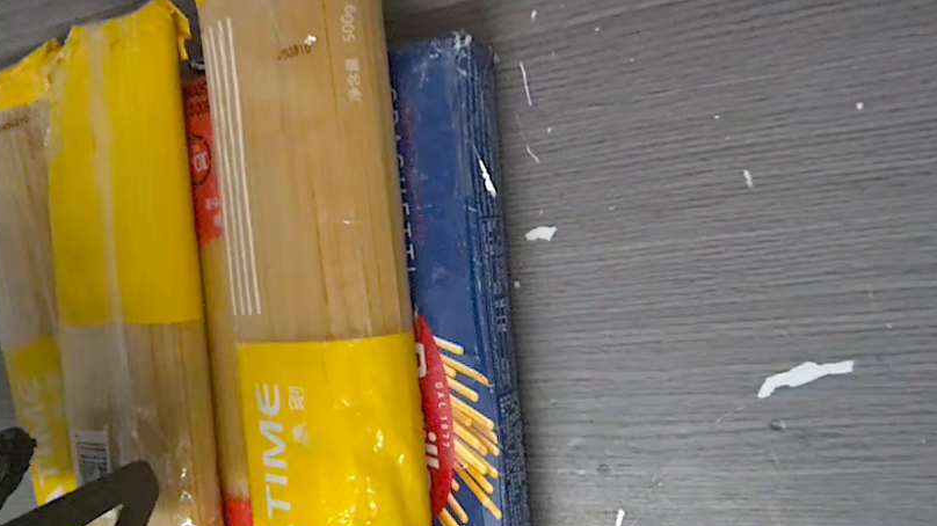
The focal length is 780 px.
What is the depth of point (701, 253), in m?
0.301
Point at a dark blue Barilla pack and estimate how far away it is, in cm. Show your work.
Position in the image: (445, 72)
Edge pixels: (424, 401), (517, 394)
Apparent size = √((517 − 424)² + (401 − 394)²) = 93 px
Actual size ≈ 3.8 cm
Distance = focal length × actual size / apparent size = 780 × 3.8 / 93 = 31.9 cm
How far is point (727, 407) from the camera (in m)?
0.304
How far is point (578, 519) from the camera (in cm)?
33.1
